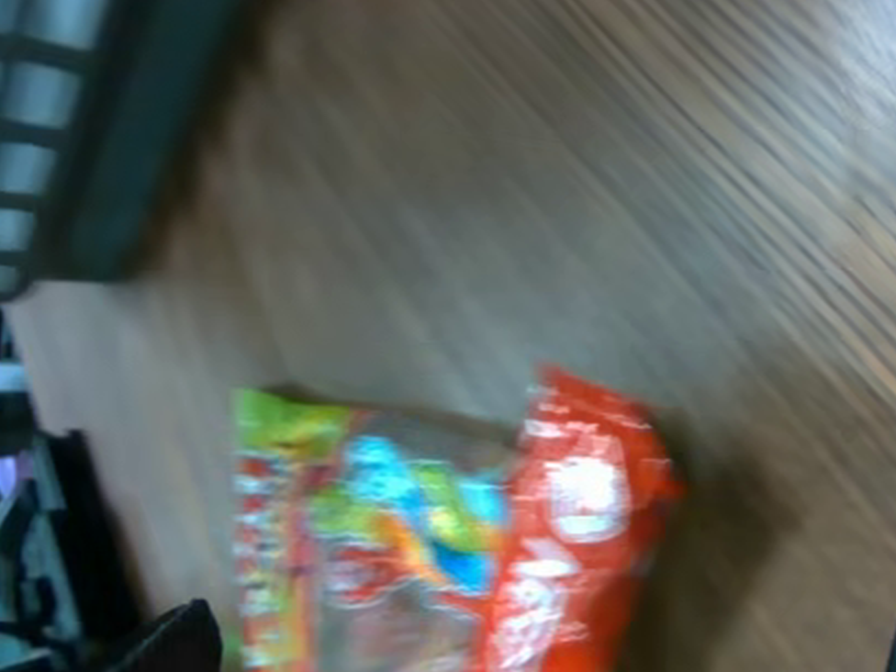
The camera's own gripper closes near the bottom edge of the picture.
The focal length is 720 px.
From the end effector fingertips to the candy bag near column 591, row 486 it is 3cm.
